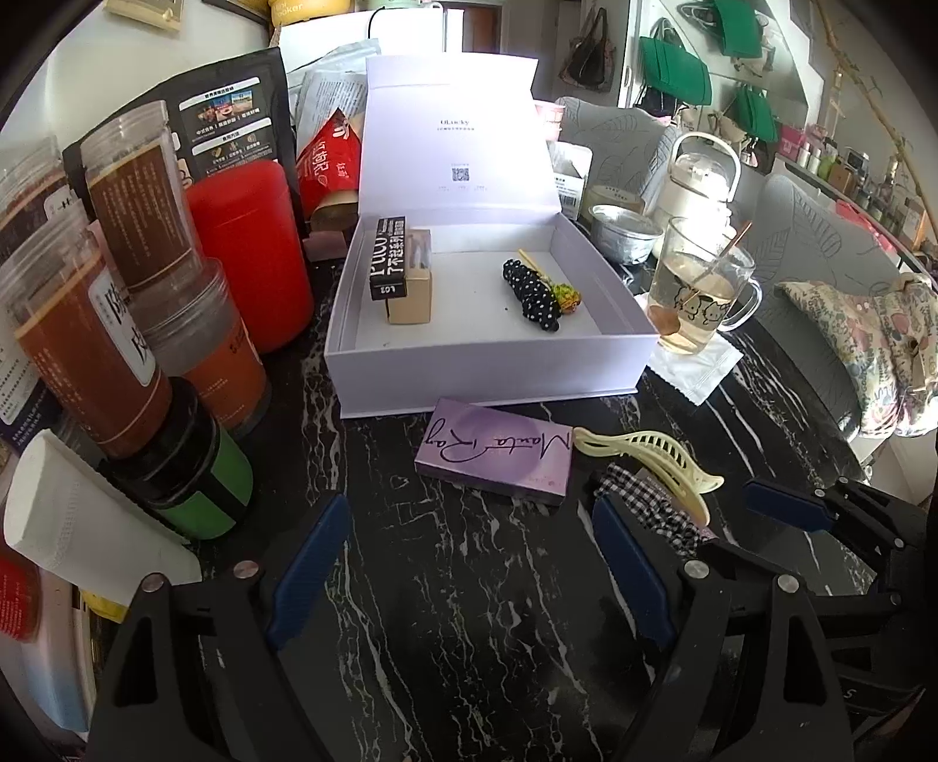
Between the red canister seen at (242, 210) and the napkin seen at (698, 374), the one that comes first in depth is the red canister.
Measured end to end, the purple box seen at (506, 453) is approximately nine centimetres.
The purple box seen at (506, 453) is at a depth of twenty-one centimetres.
